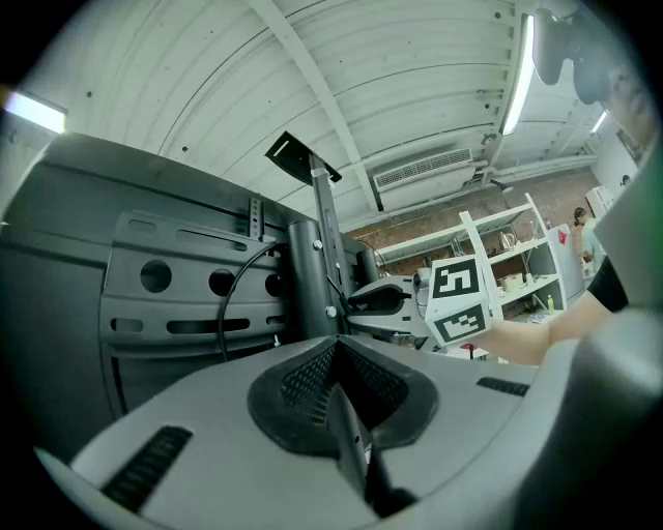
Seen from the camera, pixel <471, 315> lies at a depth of 0.123m.
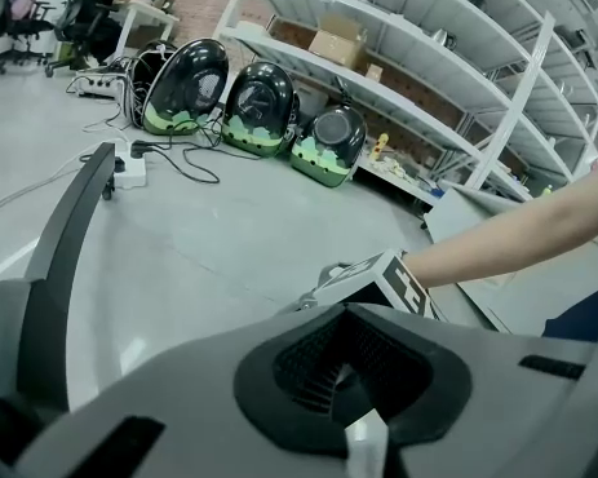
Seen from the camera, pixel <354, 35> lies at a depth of 0.688m.
